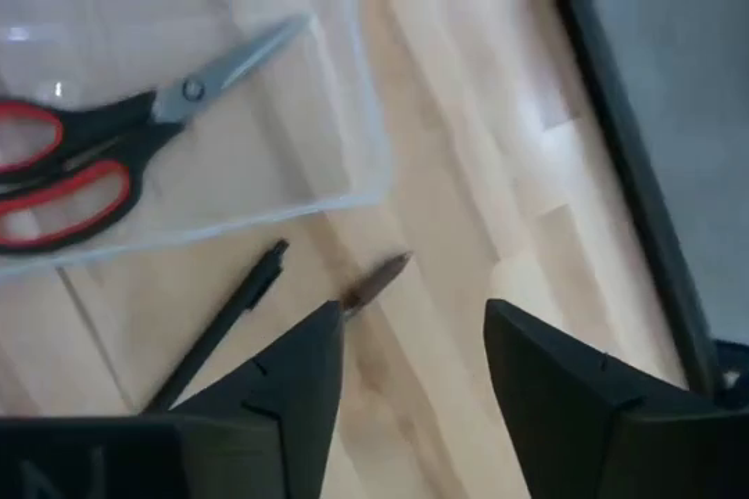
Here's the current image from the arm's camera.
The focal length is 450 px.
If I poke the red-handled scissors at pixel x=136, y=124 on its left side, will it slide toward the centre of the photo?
Yes.
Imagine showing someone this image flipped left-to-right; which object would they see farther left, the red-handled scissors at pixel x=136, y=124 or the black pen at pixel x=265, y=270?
The black pen.
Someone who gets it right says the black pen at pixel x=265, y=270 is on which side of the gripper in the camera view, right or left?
Left.
